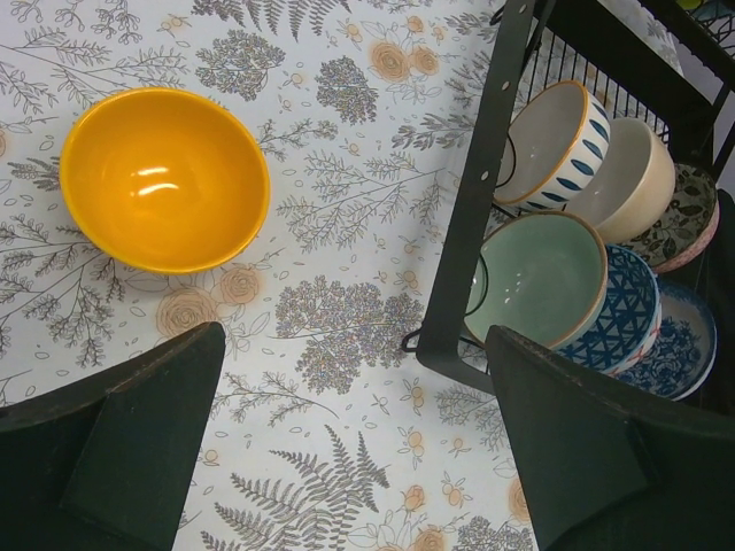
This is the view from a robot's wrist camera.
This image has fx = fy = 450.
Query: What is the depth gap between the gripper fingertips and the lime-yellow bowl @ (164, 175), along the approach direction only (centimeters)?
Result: 15.0 centimeters.
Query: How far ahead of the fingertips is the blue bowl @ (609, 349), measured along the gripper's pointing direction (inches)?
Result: 3.6 inches.
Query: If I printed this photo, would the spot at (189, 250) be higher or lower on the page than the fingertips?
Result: Higher.
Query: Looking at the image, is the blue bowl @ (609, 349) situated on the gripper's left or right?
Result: Right.
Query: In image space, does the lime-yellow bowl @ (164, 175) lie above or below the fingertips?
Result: Above.
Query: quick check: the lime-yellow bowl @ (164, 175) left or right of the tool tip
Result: Left.
